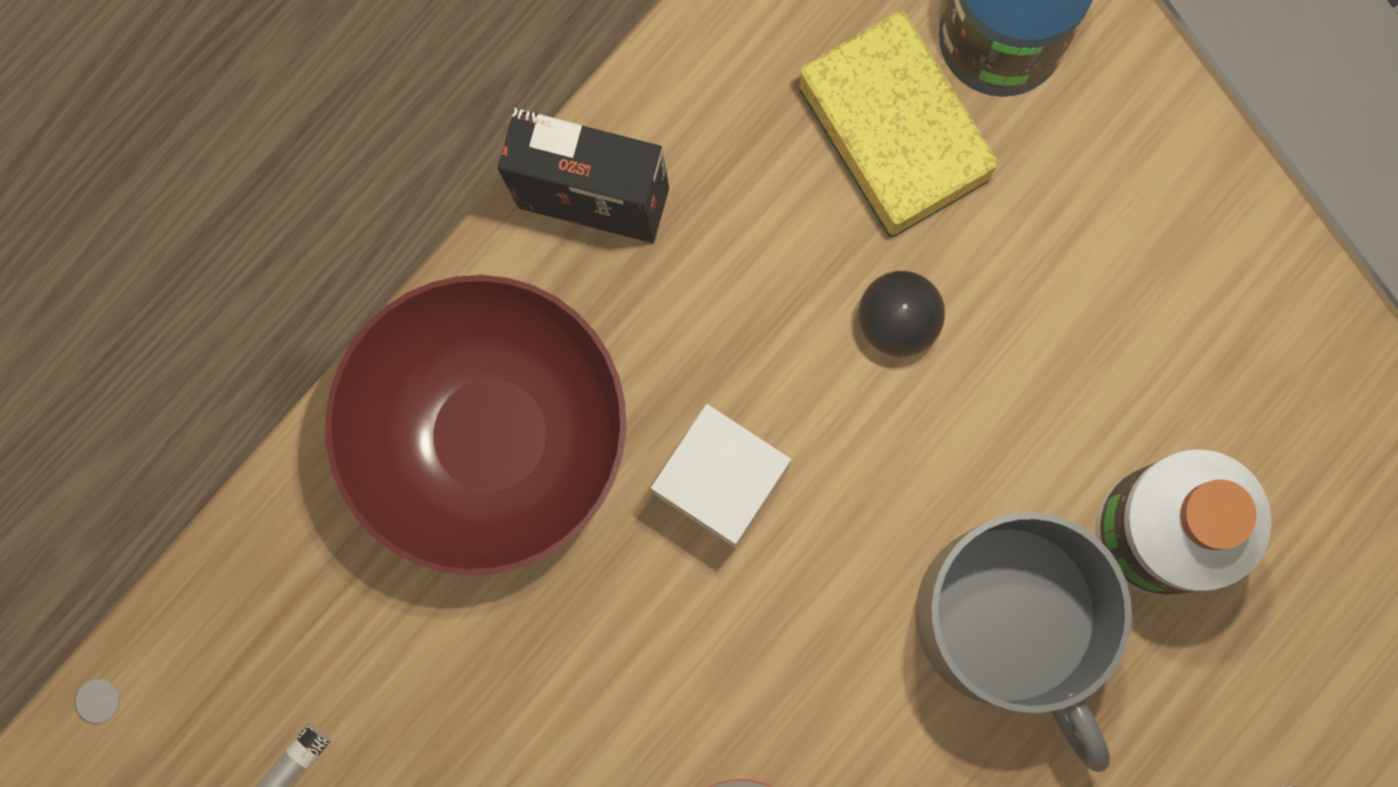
How much distance separates the camera from the cube at (721, 475), in centimeters? Answer: Roughly 92.4 cm.
What depth would a depth sensor at the camera report for the bowl at (475, 424), in centimeters? Answer: Roughly 97.4 cm.
Depth of the bottle at (1185, 523) from the viewer, in centimeters? Answer: Roughly 84.1 cm.
Compute the norm of the vector from the surface at (853, 363) to the bottle at (1185, 523). Use centimeters. Answer: Roughly 20.4 cm.
I want to know how far the sponge at (897, 124) is from the camera. Use centimeters. Answer: Roughly 95.6 cm.
